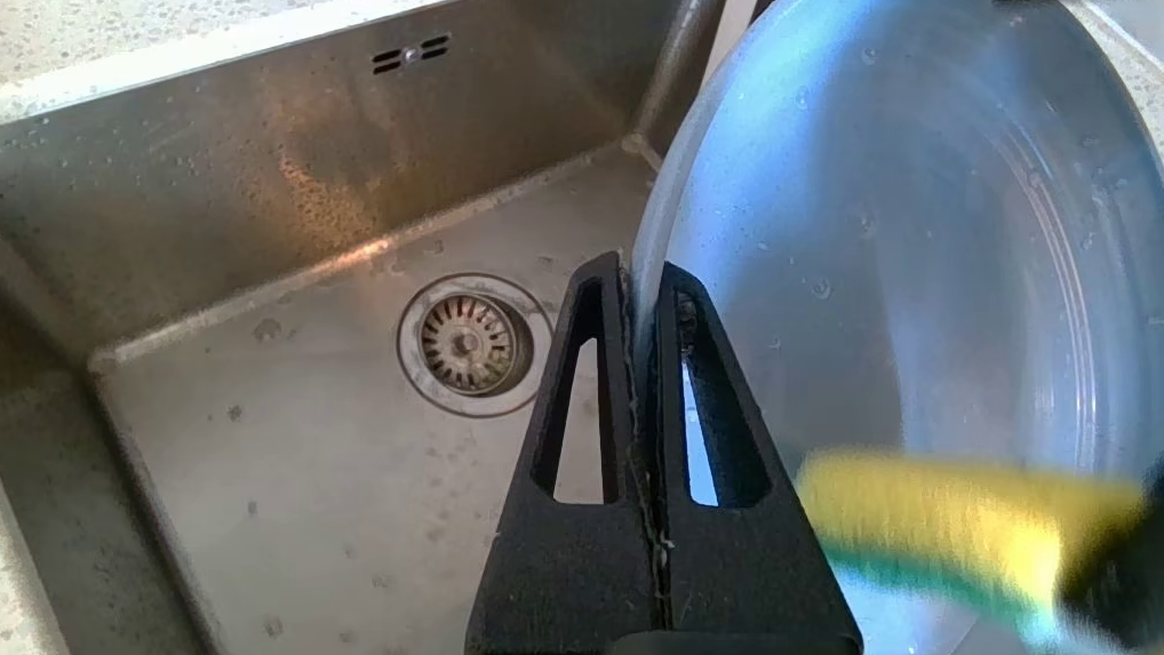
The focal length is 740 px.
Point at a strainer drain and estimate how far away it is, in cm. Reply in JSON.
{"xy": [473, 322], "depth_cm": 54.4}
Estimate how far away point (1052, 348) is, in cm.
25.3
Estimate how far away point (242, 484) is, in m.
0.462
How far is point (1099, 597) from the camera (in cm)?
12.2
